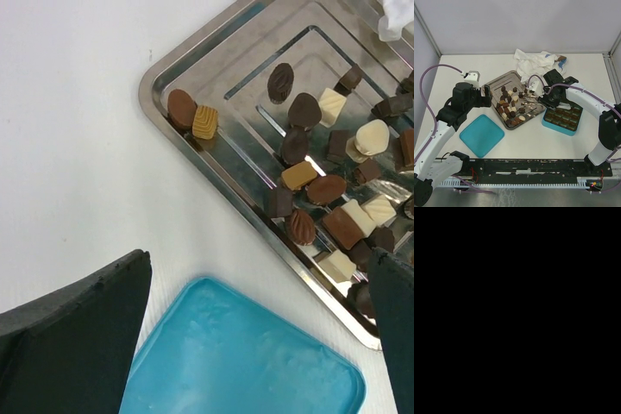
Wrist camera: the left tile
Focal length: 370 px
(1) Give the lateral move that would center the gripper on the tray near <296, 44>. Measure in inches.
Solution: 1.5 inches right.
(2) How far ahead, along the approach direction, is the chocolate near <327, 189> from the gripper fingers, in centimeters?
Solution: Approximately 14.8 centimeters.
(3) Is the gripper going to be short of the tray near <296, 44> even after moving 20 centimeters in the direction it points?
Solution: Yes.
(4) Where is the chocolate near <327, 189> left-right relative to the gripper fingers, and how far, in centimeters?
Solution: 6.2 centimeters right.
